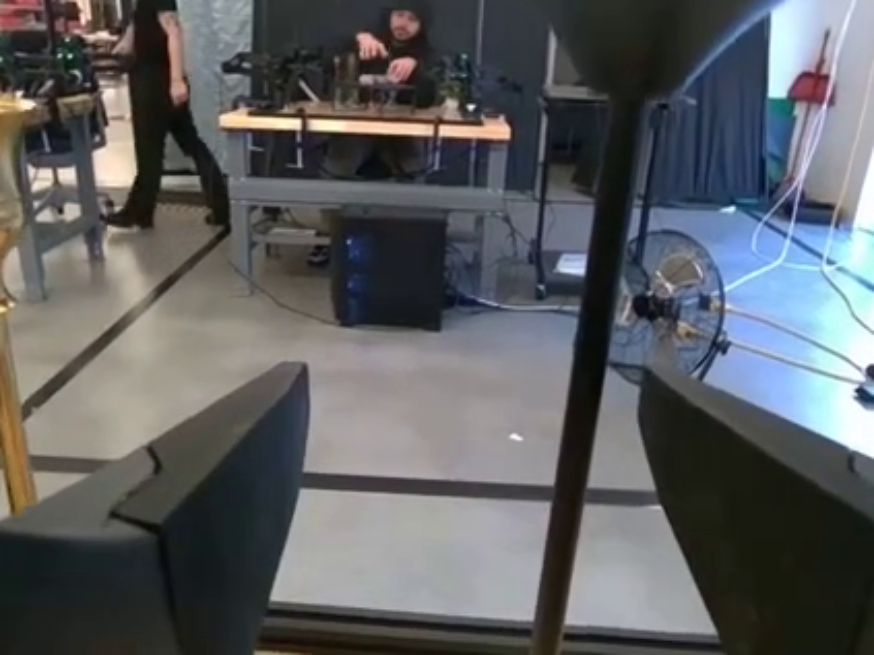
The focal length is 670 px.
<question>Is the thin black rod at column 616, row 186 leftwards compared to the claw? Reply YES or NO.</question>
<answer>NO.</answer>
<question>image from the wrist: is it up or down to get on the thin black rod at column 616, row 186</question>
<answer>In the gripper's camera frame, the direction toward the thin black rod at column 616, row 186 is up.</answer>
